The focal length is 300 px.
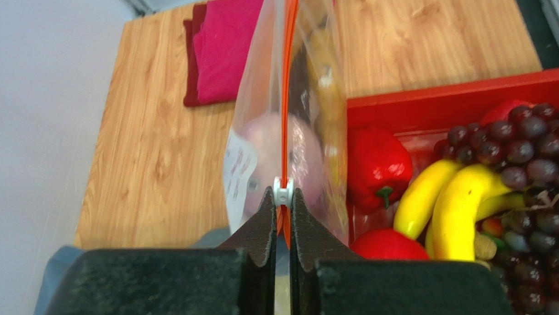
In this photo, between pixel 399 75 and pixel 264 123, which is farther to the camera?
pixel 399 75

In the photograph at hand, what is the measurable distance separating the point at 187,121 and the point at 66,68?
230 millimetres

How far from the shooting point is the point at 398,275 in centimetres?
3.2

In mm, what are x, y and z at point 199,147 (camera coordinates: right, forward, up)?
(-129, 480, 16)

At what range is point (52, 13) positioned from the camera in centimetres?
50.3

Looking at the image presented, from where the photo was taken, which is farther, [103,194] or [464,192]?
[103,194]

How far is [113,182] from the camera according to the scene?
508 mm

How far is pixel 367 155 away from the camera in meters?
0.320

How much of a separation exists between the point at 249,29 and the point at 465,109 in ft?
1.126

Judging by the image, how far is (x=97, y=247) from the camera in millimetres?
472

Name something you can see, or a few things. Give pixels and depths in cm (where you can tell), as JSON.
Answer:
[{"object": "white slider", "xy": [283, 192], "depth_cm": 13.3}, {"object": "zipper", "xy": [284, 95]}]

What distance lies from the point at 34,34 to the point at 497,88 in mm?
643

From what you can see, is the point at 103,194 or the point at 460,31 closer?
the point at 460,31

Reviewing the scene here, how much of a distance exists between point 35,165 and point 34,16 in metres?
0.238

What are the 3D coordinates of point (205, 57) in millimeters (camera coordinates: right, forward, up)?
(-125, 505, 169)

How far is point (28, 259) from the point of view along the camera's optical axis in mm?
422

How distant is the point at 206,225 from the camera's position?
42.9 cm

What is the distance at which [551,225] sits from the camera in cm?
24.1
